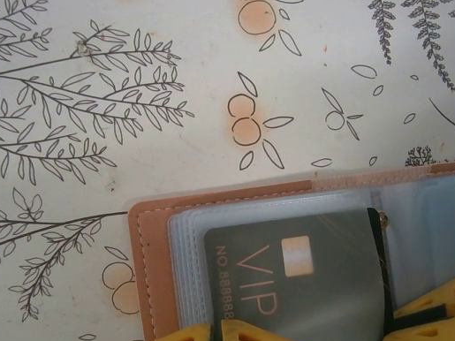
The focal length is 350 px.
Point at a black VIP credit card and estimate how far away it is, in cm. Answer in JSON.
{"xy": [279, 272], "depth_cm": 10.4}
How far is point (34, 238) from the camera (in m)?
0.097
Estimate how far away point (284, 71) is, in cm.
11.2
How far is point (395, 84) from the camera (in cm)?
12.1
